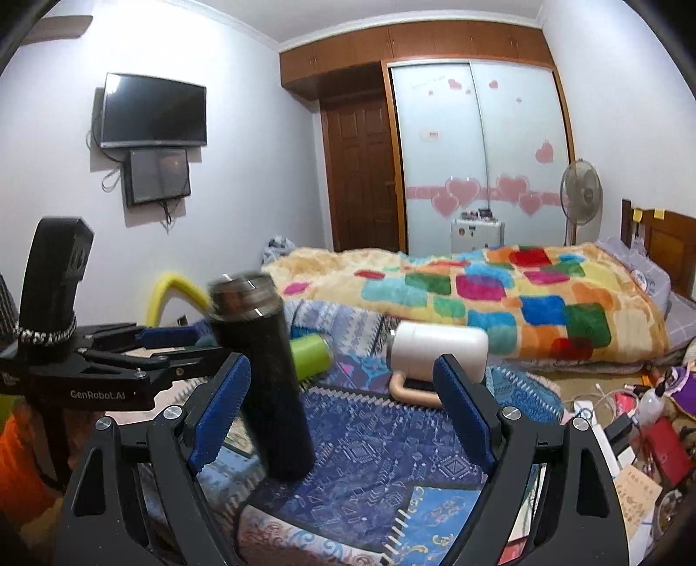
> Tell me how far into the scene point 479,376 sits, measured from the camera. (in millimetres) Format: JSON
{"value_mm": 309}
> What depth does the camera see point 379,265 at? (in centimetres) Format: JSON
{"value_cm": 106.9}
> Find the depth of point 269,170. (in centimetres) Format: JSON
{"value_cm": 208.5}
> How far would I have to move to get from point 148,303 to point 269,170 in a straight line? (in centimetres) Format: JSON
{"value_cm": 148.7}
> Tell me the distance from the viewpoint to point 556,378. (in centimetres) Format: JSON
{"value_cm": 52.1}
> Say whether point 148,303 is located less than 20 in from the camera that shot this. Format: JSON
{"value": false}
